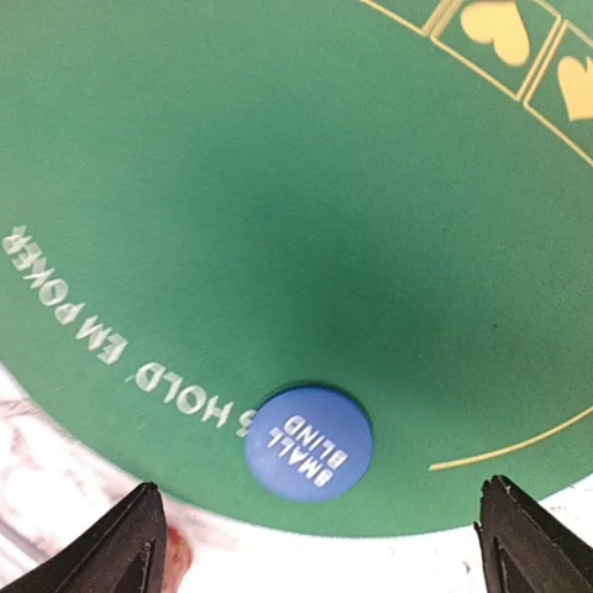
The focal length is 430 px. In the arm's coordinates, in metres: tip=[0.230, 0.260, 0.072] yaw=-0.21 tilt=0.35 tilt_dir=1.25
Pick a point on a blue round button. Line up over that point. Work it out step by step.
Blue round button: at (307, 445)
Going straight down, the gripper lands at: (316, 417)
Error right in the picture ≈ -0.004 m
Error up in the picture ≈ -0.011 m
Picture right, in the arm's axes = (cos(yaw), sin(yaw)) = (cos(-0.21), sin(-0.21)) = (0.978, -0.208)
Picture up, in the arm's axes = (-sin(yaw), cos(yaw)) = (0.208, 0.978)
Move = error right × picture right + error up × picture up = -0.004 × (0.978, -0.208) + (-0.011) × (0.208, 0.978) = (-0.006, -0.010) m
Target = tip + move = (0.230, 0.260) + (-0.006, -0.010) = (0.224, 0.250) m
Length of the move = √((-0.006)² + (-0.010)²) = 0.012 m
Already lined up (within 0.02 m)? 0.012 < 0.02, so yes
